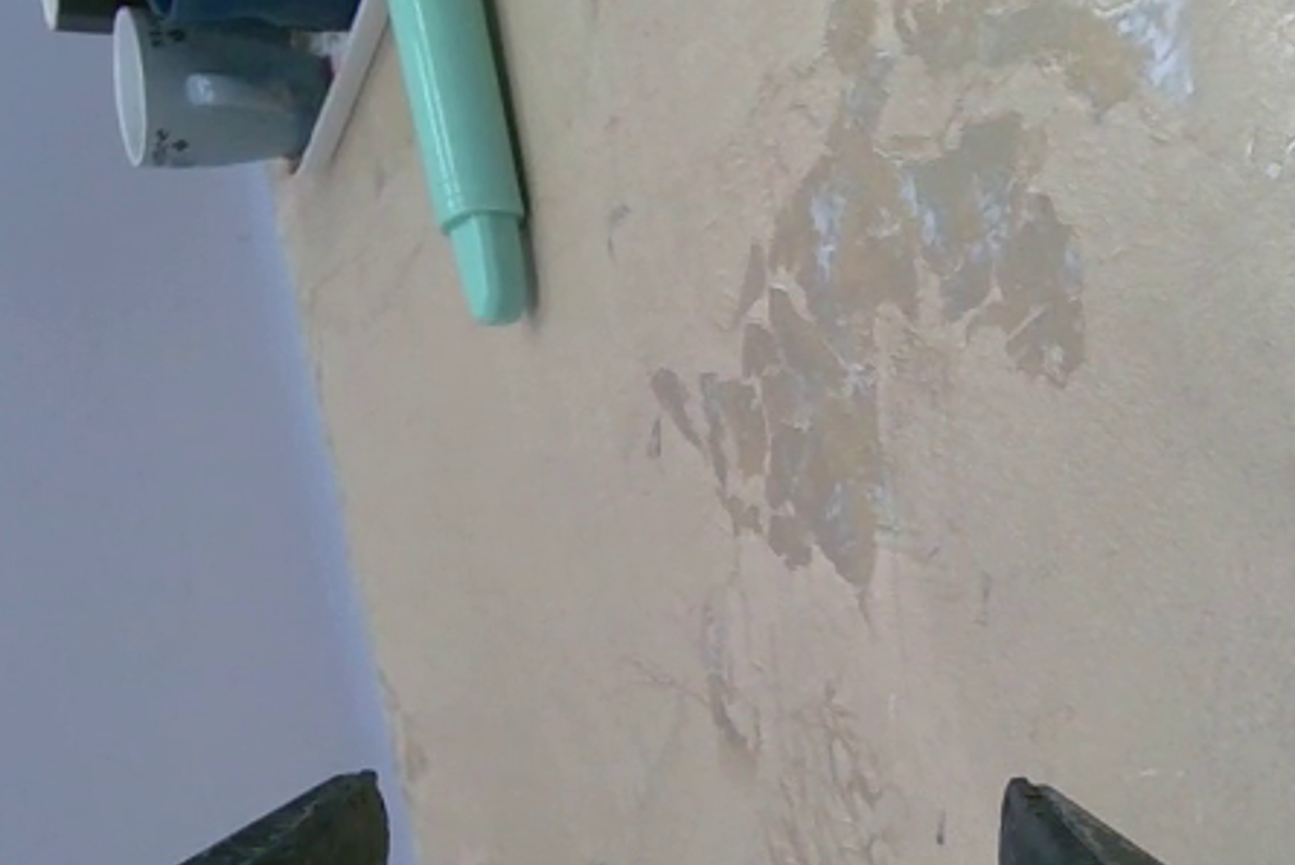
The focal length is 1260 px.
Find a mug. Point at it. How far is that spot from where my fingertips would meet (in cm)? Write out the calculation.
Where the fingertips would meet: at (690, 813), depth ≈ 14.8 cm
Mug: at (219, 88), depth ≈ 56.0 cm
Ahead = object depth - fingertip depth = 56.0 - 14.8 = 41.2 cm
Right of the fingertips ≈ -23.5 cm
Down from the fingertips ≈ -25.8 cm
Distance = sqrt(ahead^2 + right^2 + down^2) = sqrt(41.2^2 + (-23.5)^2 + (-25.8)^2) = 54.0 cm
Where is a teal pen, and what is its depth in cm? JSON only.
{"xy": [487, 205], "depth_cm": 43.4}
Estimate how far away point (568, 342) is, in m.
0.435
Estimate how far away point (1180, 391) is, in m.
0.232
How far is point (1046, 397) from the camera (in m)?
0.259
